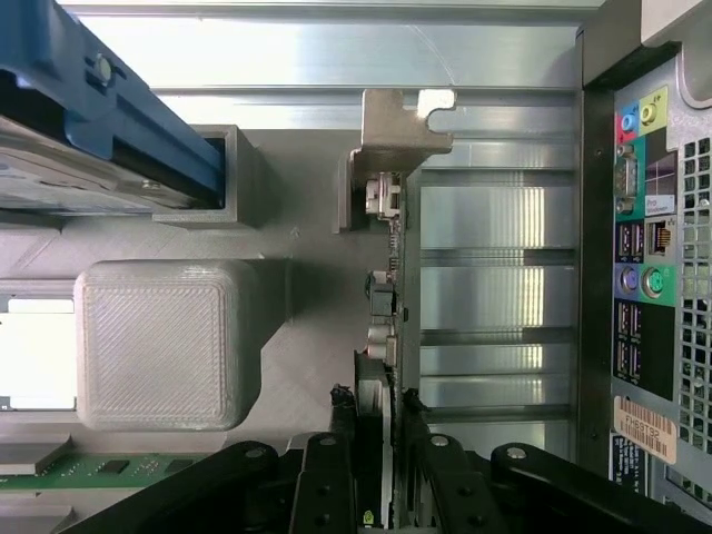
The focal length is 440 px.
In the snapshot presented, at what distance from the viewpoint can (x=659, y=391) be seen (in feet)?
0.58

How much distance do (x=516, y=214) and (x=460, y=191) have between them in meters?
0.03

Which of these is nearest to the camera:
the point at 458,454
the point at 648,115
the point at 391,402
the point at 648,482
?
the point at 458,454

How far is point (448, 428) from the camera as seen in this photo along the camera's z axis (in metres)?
0.22

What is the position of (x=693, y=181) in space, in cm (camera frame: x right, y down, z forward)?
(12.3, -3.3, 15.7)

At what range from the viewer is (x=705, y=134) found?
0.496 ft

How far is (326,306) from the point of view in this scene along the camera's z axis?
0.21 m

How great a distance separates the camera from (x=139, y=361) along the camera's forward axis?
0.228 feet

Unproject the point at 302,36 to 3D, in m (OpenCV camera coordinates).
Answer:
(-0.026, -0.115, 0.212)

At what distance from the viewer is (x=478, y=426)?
0.729ft

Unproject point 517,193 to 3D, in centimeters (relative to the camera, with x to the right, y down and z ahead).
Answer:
(8.1, -4.0, 21.8)

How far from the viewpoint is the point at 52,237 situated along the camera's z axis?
8.05 inches

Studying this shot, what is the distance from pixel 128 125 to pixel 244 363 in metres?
0.06

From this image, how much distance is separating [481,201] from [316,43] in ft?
0.37

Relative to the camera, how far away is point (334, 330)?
0.697ft

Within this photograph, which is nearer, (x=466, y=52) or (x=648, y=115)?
(x=648, y=115)

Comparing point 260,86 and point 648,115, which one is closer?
point 648,115

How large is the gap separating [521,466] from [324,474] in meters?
0.04

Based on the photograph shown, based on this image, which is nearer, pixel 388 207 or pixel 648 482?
pixel 388 207

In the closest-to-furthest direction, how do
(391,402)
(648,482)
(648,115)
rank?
(391,402), (648,115), (648,482)

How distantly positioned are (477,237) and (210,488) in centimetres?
17.1

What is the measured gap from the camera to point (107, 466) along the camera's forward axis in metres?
0.20
